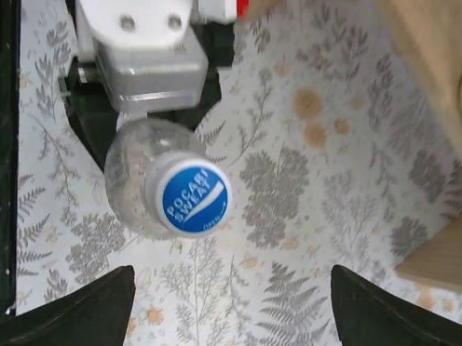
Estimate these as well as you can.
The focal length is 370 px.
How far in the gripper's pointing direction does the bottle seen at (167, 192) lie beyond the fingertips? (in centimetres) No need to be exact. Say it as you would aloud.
one centimetre
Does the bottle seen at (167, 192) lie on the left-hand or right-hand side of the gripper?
left
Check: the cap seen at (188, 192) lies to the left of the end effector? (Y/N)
Y
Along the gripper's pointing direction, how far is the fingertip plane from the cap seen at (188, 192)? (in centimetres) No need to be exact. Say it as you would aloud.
one centimetre
